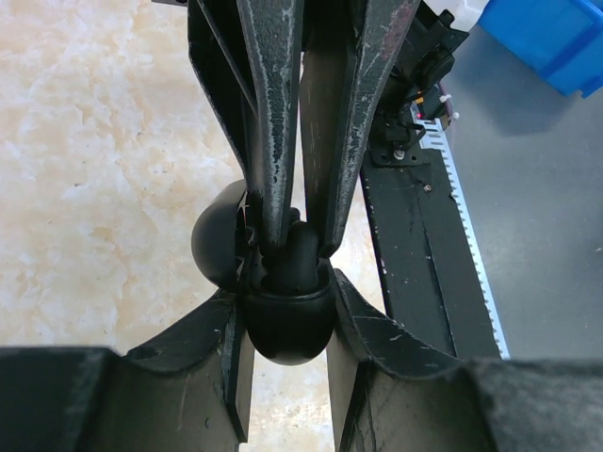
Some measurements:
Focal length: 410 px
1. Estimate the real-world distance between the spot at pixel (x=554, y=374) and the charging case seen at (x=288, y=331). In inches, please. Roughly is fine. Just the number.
3
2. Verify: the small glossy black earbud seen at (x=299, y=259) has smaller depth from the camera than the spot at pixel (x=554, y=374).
No.
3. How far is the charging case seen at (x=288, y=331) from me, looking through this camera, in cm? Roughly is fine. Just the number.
10
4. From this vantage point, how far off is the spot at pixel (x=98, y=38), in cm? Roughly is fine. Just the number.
46
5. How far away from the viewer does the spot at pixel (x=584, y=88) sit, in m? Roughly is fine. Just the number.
0.61
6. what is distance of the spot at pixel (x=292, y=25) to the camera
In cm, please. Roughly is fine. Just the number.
9
